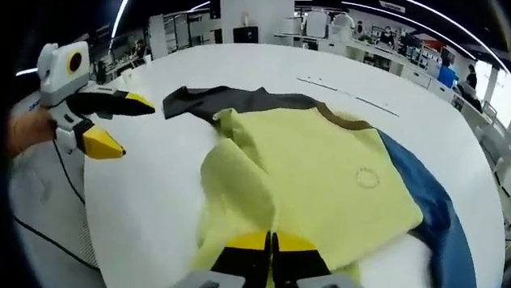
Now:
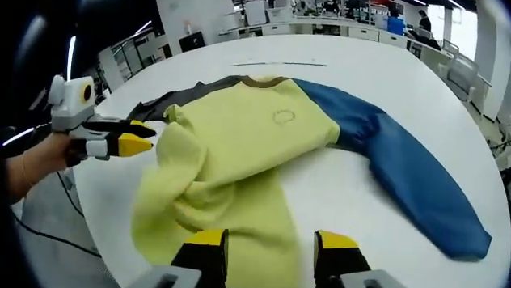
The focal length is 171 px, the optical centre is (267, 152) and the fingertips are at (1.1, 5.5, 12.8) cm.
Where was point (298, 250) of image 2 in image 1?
out of view
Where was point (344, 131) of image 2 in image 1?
[424, 220]
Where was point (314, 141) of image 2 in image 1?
[401, 228]
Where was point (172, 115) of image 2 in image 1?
[226, 122]
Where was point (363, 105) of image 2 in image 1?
[434, 185]
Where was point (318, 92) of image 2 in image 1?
[399, 156]
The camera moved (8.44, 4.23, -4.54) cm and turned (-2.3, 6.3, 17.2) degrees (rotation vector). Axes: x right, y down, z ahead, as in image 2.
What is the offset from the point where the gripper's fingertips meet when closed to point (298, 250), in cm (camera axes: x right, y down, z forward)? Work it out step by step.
In image 1: out of view, so can't triangulate
Estimated depth ≈ 12.1 cm
Right of the camera ≈ 2.5 cm
Down from the camera ≈ 7.9 cm
From the fingertips = (right, down, depth) - fingertips = (2.5, 7.9, 12.1) - (1.1, 5.5, 12.8) = (1.4, 2.4, -0.7) cm
Between the fingers? no
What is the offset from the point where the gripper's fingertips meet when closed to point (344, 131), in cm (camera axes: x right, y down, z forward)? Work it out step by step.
In image 1: (424, 220)
Lens distortion: too large to triangulate
Estimated depth ≈ 18.6 cm
Right of the camera ≈ 9.0 cm
Down from the camera ≈ -2.4 cm
From the fingertips = (right, down, depth) - fingertips = (9.0, -2.4, 18.6) - (1.1, 5.5, 12.8) = (7.9, -7.9, 5.8) cm
Between the fingers? no
